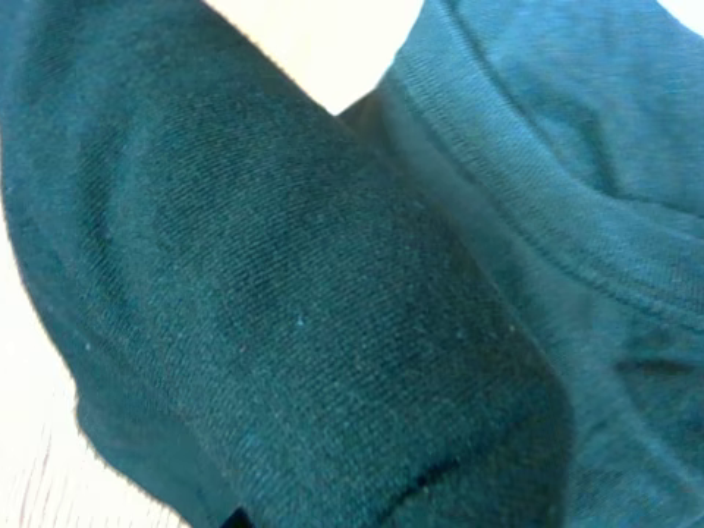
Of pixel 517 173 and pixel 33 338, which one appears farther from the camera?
pixel 33 338

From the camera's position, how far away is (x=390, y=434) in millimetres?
74

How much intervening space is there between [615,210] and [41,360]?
14.28 inches

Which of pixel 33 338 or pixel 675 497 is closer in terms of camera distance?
pixel 675 497

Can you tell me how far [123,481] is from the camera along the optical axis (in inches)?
11.76

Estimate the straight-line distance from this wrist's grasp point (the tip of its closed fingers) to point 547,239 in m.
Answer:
0.09

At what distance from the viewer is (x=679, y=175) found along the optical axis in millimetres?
142

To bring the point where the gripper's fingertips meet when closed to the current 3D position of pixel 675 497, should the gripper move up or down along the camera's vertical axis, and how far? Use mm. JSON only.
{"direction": "down", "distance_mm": 33}

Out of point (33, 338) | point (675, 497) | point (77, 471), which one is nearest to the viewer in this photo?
point (675, 497)

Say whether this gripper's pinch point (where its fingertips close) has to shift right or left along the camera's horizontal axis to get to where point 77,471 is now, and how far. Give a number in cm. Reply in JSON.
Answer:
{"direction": "left", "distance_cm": 18.1}

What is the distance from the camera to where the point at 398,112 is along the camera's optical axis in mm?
162

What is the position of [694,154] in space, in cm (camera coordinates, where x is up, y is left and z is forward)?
(3.3, -10.3, 14.2)

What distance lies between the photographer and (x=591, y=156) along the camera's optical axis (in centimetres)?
14.8

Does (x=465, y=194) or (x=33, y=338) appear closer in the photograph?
(x=465, y=194)

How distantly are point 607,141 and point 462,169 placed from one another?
0.04 m

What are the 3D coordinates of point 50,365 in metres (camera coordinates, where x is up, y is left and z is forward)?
(-0.071, 0.209, 0.329)

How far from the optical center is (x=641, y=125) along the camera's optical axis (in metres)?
0.14

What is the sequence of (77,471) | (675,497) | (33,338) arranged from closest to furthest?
(675,497) → (77,471) → (33,338)

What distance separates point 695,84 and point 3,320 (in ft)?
1.41

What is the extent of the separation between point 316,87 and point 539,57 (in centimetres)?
15.0

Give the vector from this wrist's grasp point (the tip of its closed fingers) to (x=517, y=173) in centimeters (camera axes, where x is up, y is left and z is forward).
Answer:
(6.2, -5.1, 5.1)

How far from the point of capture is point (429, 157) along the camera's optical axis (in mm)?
156

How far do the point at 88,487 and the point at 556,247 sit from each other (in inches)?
12.68

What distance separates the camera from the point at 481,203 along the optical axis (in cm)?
15.0

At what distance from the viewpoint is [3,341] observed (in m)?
0.35

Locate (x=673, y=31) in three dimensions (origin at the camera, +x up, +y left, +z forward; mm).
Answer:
(72, -99, 144)
